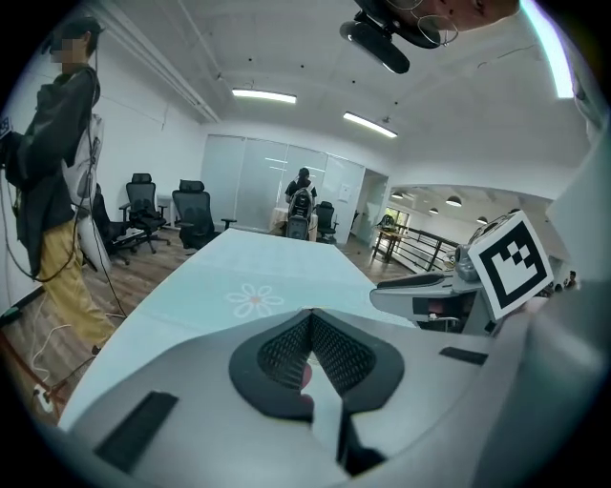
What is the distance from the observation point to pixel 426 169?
8.910 ft

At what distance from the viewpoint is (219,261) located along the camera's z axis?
527 millimetres

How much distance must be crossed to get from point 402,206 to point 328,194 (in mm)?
2744

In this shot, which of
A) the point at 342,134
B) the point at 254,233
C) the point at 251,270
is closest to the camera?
the point at 251,270

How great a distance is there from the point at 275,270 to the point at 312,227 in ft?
8.288

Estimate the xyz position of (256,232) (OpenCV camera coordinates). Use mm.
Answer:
(-1318, -236, 3594)

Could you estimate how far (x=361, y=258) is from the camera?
10.292ft

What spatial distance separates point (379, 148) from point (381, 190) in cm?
128.3

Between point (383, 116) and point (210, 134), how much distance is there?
14.094 feet

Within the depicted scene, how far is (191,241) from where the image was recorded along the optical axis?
1.321 m

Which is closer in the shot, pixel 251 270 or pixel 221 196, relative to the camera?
pixel 251 270

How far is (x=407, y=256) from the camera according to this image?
3.315 meters

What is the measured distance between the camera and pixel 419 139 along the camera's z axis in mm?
2769

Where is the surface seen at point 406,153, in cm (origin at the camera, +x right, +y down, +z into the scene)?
(287.4, -254.4, 329.8)

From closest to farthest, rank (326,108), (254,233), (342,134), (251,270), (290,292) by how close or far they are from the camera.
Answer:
(290,292)
(251,270)
(254,233)
(326,108)
(342,134)

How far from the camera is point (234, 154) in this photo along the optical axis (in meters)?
2.972

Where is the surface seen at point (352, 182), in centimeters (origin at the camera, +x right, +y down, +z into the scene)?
(128.4, -166.0, 378.1)

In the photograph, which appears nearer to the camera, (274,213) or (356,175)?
(274,213)

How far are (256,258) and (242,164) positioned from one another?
3.427 metres

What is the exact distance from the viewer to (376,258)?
336.9 centimetres

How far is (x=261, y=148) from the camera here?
3067 mm

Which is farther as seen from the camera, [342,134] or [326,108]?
[342,134]

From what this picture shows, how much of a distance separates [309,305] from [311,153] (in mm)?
3830
